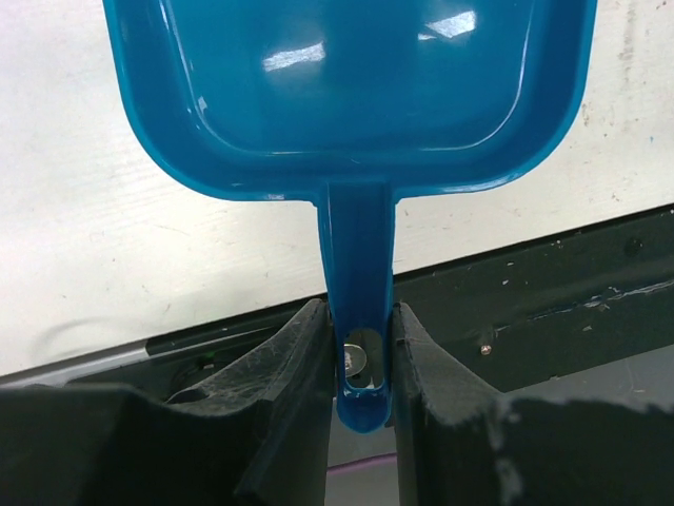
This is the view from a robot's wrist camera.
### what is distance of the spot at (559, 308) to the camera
0.331 metres

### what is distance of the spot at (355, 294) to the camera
0.127 metres

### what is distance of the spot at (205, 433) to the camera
0.047 metres

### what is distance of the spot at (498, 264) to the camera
0.308 metres

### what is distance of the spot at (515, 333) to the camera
0.337 metres

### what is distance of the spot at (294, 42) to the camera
0.129 metres

